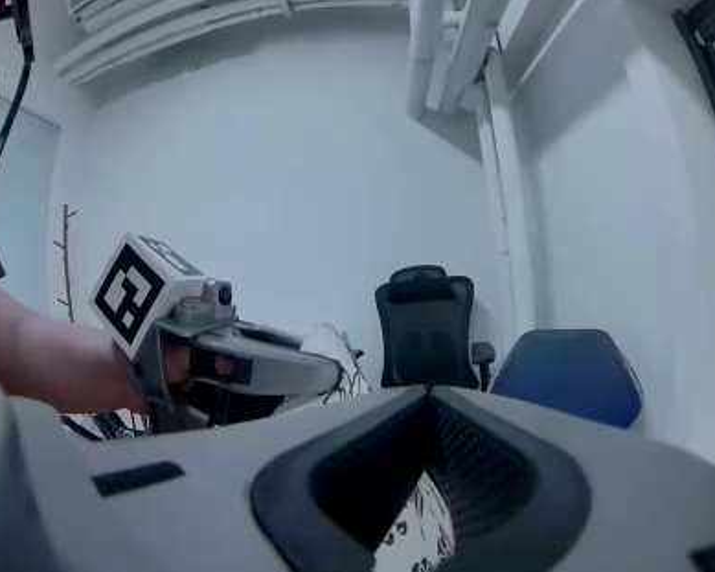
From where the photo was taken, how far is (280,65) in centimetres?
159.5

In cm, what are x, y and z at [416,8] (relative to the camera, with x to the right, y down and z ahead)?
(15.8, -103.1, 72.8)

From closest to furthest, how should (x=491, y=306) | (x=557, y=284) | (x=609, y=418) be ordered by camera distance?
(x=609, y=418), (x=557, y=284), (x=491, y=306)

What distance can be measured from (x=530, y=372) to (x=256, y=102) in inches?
83.59

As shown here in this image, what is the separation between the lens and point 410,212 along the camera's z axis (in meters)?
1.54

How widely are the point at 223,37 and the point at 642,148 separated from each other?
269.3 cm

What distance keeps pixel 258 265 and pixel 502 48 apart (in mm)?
1756

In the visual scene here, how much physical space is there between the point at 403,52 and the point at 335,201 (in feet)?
3.76

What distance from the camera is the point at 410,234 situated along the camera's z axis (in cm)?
154.9

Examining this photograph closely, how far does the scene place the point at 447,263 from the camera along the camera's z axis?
1.53m

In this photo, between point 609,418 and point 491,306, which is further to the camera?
point 491,306

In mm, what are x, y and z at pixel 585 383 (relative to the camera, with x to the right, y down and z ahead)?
(637, 307, 617)

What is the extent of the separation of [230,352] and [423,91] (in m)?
1.56

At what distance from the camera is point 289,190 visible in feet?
5.34

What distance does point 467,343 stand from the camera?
1.27 m

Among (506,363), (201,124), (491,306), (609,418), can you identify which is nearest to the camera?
(609,418)

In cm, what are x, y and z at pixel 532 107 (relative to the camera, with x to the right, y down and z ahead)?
(78.6, -84.1, 96.6)

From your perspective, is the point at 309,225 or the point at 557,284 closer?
the point at 557,284

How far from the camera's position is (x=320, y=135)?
158.4cm

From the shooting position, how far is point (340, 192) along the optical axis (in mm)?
1587

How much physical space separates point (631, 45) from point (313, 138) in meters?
1.62

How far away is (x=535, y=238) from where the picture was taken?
1.17m

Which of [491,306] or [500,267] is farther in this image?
[491,306]
